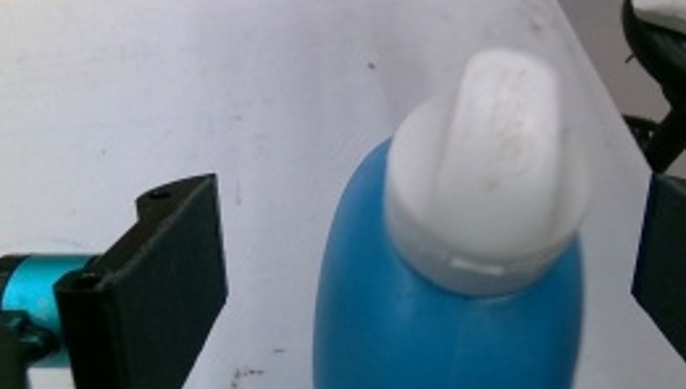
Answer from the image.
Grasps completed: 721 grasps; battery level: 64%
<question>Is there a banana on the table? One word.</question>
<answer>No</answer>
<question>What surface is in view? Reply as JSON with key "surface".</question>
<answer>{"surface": "whitish tabletop with small marks"}</answer>
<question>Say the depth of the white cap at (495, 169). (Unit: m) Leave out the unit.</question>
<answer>0.080</answer>
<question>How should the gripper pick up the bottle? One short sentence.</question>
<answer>Close the jaws gently on both sides of its body and keep it upright.</answer>
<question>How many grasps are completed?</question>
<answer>721 grasps</answer>
